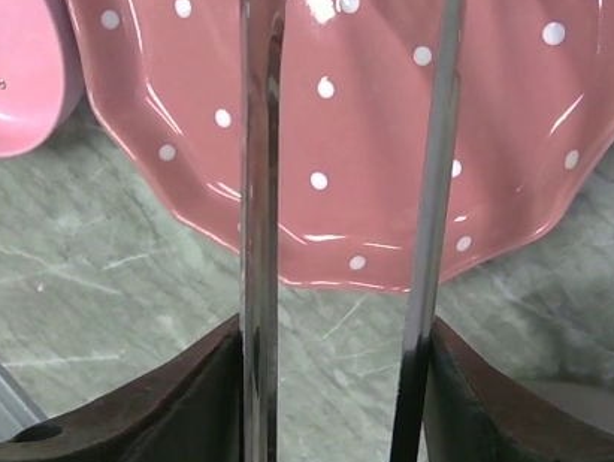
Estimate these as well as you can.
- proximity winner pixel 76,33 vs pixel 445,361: pixel 445,361
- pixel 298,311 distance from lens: 26 cm
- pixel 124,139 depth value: 23 cm
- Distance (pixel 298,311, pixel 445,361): 15 cm
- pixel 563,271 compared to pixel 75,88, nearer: pixel 563,271
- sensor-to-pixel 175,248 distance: 27 cm
